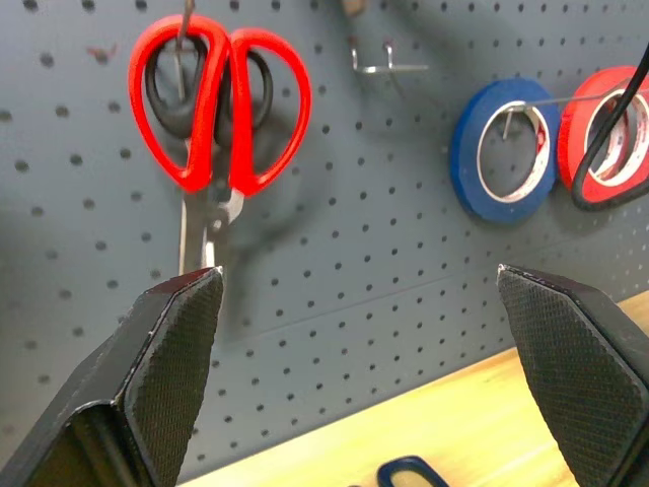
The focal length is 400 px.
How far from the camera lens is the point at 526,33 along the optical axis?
0.310 m

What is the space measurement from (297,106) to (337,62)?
3.9 centimetres

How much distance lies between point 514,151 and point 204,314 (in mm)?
323

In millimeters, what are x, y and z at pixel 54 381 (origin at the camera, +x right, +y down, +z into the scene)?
(-163, 83, 243)

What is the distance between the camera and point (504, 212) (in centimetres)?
33.4

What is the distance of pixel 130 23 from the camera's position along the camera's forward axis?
0.205 metres

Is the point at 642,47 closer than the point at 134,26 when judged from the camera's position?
No

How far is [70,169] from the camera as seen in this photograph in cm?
21.4

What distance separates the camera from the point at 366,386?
1.153 feet

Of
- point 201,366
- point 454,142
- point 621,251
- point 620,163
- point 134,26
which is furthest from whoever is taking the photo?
point 621,251

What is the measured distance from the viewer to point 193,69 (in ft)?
0.702

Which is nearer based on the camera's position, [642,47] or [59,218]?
[59,218]

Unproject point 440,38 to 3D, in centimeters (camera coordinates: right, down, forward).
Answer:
(8.5, -14.8, 28.0)

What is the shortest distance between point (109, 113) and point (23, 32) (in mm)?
48

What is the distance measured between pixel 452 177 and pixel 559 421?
256 mm

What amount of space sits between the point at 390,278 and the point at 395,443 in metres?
0.129

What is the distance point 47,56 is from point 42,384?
0.186 meters

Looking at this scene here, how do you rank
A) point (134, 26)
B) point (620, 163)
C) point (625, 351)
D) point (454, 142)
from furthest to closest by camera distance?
point (620, 163)
point (454, 142)
point (134, 26)
point (625, 351)

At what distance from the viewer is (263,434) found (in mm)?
323

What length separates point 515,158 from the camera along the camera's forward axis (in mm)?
336

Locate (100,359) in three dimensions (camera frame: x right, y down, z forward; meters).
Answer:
(-0.036, 0.018, 0.065)

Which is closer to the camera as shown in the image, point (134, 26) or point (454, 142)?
point (134, 26)

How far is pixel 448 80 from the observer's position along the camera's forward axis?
0.292 metres
